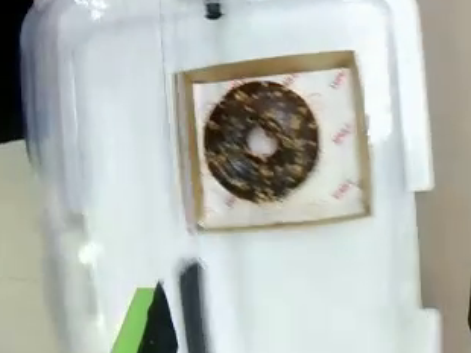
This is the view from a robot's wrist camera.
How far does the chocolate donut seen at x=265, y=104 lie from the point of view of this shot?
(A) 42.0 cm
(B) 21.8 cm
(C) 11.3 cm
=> (A)
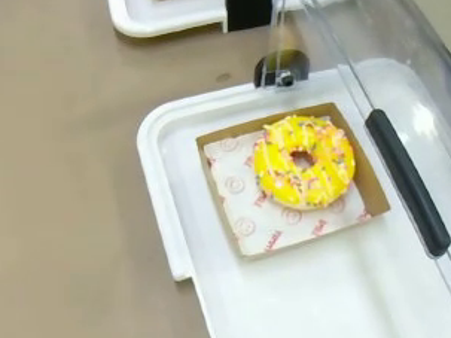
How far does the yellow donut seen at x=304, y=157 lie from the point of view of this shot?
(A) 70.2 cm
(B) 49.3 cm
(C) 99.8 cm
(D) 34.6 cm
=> (B)
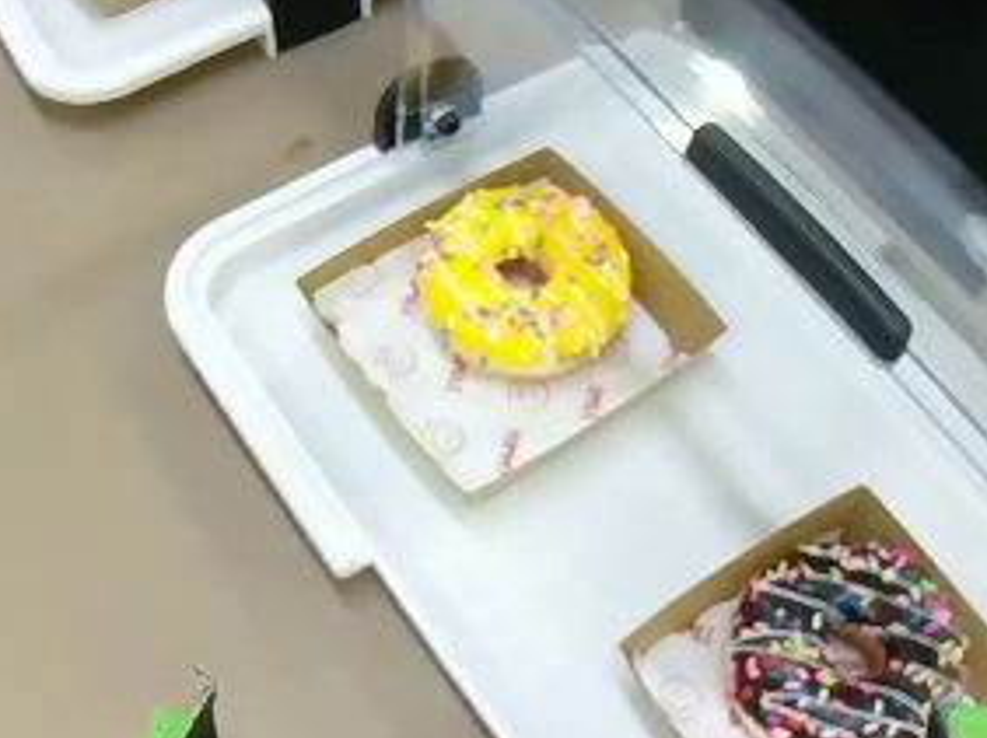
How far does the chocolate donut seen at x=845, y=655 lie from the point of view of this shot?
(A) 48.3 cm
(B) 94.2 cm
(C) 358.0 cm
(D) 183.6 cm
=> (A)
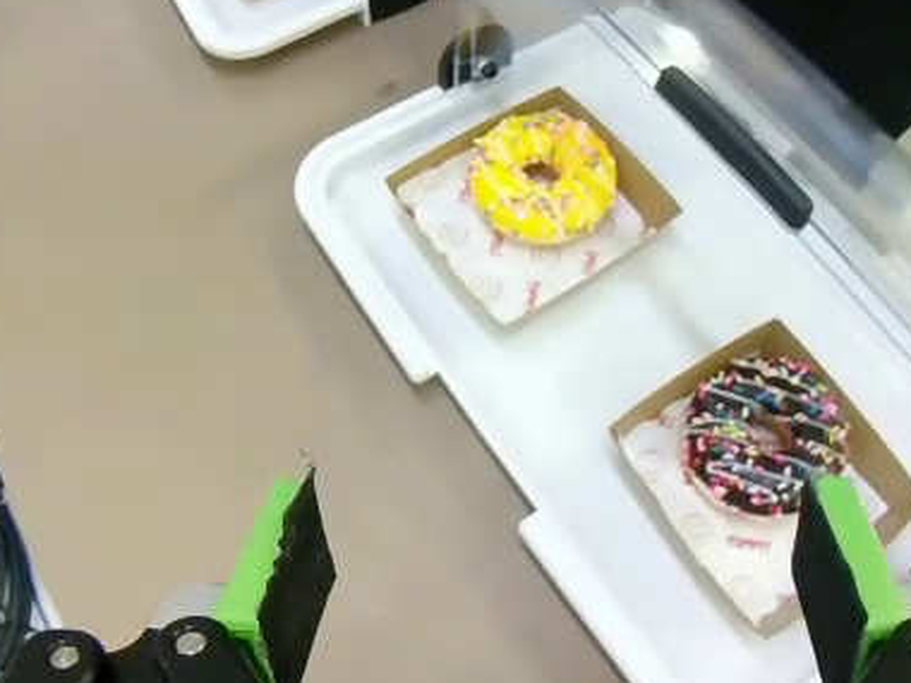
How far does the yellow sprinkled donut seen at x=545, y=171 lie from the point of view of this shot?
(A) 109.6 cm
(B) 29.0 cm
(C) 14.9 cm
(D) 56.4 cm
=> (D)
